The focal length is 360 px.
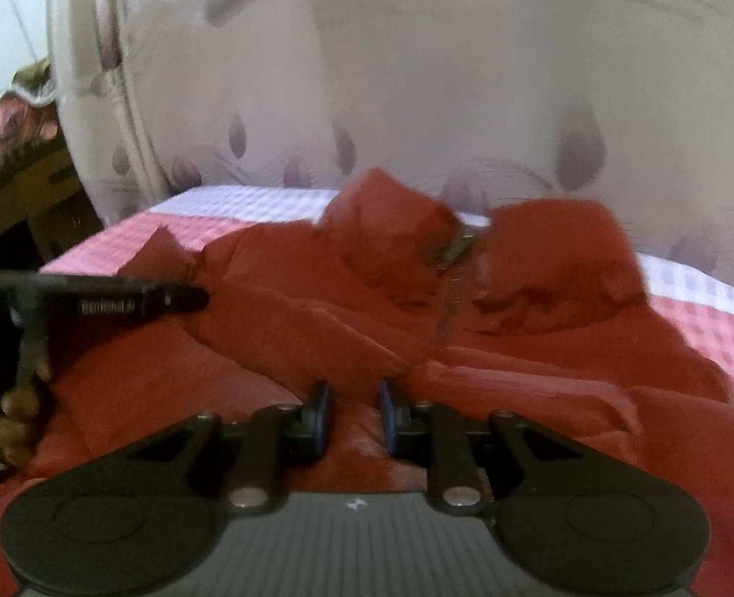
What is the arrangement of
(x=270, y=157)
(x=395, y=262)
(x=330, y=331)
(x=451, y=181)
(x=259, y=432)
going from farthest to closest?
(x=270, y=157) → (x=451, y=181) → (x=395, y=262) → (x=330, y=331) → (x=259, y=432)

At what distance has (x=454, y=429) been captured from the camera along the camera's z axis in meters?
0.08

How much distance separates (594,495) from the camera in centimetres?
4.9

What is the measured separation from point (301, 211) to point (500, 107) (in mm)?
262

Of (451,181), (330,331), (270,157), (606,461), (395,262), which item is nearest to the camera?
(606,461)

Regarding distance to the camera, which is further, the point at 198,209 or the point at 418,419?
the point at 198,209

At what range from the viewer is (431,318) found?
0.20 m

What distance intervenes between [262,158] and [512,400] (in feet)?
1.69

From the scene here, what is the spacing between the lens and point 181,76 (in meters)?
0.47

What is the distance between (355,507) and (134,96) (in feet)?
2.48

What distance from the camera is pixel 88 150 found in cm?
68.5

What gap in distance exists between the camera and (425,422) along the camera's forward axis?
0.09 m

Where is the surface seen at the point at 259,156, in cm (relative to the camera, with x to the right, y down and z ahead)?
(-16.6, -22.2, 51.7)

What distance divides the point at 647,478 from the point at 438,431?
0.05 meters

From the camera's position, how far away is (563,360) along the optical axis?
161mm

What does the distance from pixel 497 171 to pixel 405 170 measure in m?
0.10

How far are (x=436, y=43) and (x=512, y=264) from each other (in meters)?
0.21

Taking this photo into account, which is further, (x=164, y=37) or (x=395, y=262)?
(x=164, y=37)

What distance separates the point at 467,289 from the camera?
20.4 centimetres

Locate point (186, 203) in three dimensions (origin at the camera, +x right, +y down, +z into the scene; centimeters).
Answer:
(-30.1, -16.2, 54.2)

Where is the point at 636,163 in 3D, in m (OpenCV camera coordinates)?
(0.214, -0.110, 0.216)

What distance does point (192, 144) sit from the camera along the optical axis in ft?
1.85

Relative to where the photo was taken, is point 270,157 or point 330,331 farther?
point 270,157
